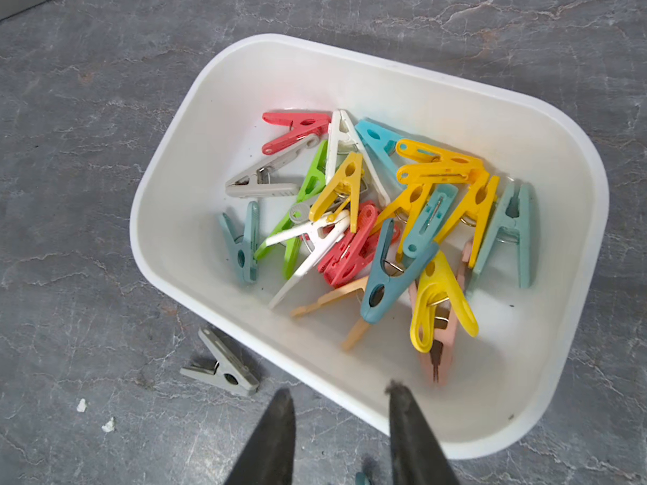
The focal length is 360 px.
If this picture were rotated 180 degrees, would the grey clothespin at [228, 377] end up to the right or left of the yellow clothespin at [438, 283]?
Right
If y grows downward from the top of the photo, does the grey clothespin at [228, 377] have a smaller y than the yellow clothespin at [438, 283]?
No
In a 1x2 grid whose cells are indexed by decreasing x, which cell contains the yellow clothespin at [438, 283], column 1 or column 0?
Column 0
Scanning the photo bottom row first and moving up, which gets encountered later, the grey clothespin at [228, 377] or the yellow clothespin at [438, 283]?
The yellow clothespin
